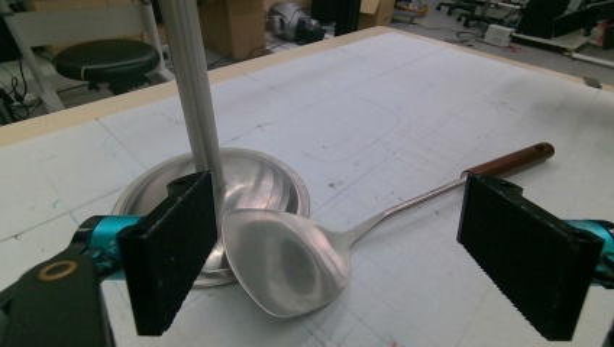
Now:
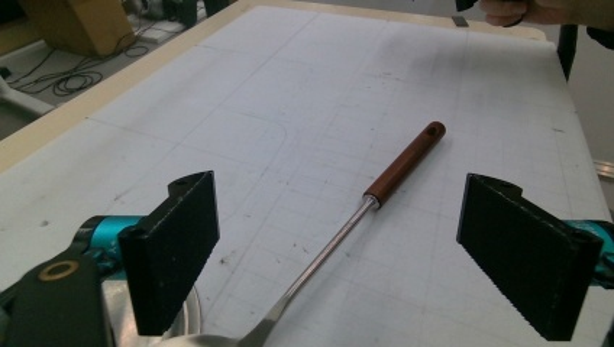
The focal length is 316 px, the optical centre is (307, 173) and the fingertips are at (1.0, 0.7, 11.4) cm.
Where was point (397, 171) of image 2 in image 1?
[496, 166]
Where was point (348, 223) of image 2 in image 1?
[439, 188]
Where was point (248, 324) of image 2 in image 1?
[343, 227]
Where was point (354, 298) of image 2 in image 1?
[436, 241]
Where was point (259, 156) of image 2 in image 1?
[374, 130]
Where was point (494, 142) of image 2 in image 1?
[608, 177]
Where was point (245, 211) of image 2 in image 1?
[355, 160]
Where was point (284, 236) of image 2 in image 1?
[384, 184]
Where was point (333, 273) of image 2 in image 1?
[421, 220]
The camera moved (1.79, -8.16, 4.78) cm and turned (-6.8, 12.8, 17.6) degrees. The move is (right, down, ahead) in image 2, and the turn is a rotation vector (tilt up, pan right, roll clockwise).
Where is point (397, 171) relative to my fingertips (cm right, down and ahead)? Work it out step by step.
In image 1: (496, 166)
Lens distortion: small
Without the rotation = (496, 166) rotated by (6.8, -12.8, -17.6) degrees = (398, 89)
Disparity in y = 89 - 171 = -82 px
Pixels from centre = 89 - 173 = -84 px
Depth = (focal length * move down - pixels from centre * move ahead) / disparity = (316 * (-8.16) - (-84) * 4.78) / (-82) = (-2578.56 - (-401.52)) / (-82) = -2177.04 / (-82) = 26.5 cm
Right of the camera = (x - centre x) * depth / focal length = (397 - 307) * 26.5 / 316 = 7.5 cm
Down from the camera = (y - centre y) * depth / focal length = (171 - 173) * 26.5 / 316 = -0.2 cm
From the fingertips = (right, down, depth) - fingertips = (7.5, -0.2, 26.5) - (1.0, 0.7, 11.4) = (6.5, -0.9, 15.1) cm
Between the fingers? no
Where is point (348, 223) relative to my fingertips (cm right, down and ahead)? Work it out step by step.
In image 1: (439, 188)
Lens distortion: small
Without the rotation = (439, 188) rotated by (6.8, -12.8, -17.6) degrees = (357, 123)
Disparity in y = 123 - 223 = -100 px
Pixels from centre = 123 - 173 = -50 px
Depth = (focal length * move down - pixels from centre * move ahead) / disparity = (316 * (-8.16) - (-50) * 4.78) / (-100) = (-2578.56 - (-239)) / (-100) = -2339.56 / (-100) = 23.4 cm
Right of the camera = (x - centre x) * depth / focal length = (348 - 307) * 23.4 / 316 = 3.0 cm
Down from the camera = (y - centre y) * depth / focal length = (223 - 173) * 23.4 / 316 = 3.7 cm
From the fingertips = (right, down, depth) - fingertips = (3.0, 3.7, 23.4) - (1.0, 0.7, 11.4) = (2.0, 3.0, 12.0) cm
Between the fingers? no
